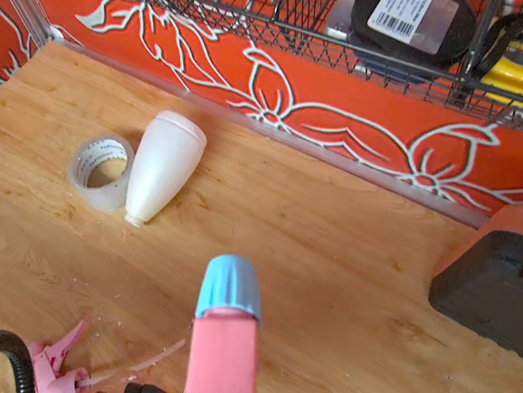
Q: will need to grip the cream-white bottle, how wide is it
Options: 5.5 inches | 1.4 inches | 10.7 inches | 2.8 inches
A: 2.8 inches
Q: Check the length of the cream-white bottle.
Options: 3.1 inches | 5.9 inches
A: 5.9 inches
